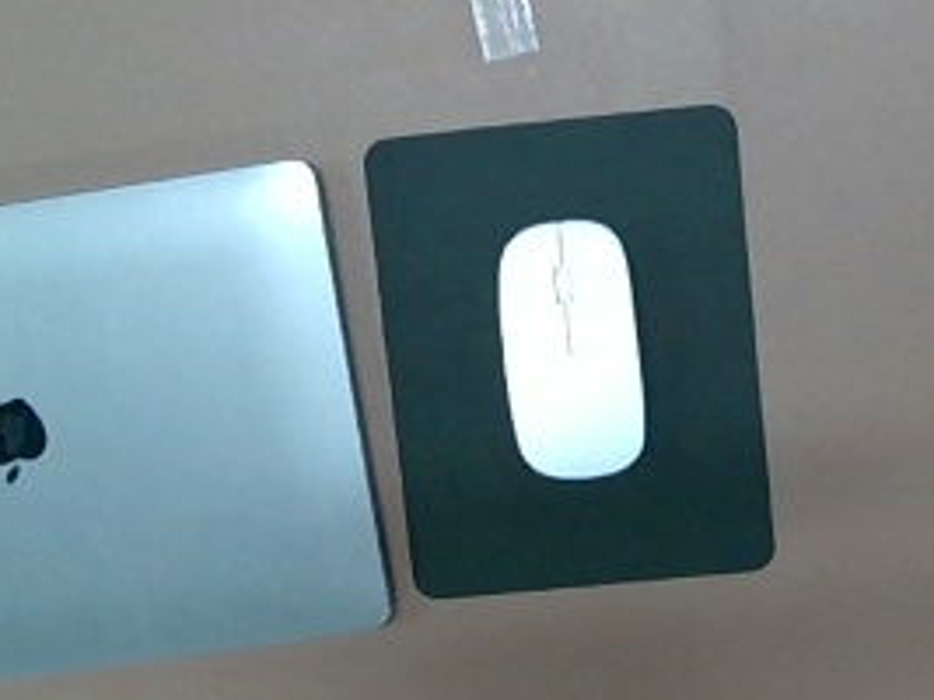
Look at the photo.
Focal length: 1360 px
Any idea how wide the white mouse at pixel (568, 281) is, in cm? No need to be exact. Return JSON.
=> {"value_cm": 6}
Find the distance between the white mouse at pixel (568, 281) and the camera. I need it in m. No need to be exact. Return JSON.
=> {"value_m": 0.59}
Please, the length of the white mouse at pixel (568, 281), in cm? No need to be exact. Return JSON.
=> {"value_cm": 11}
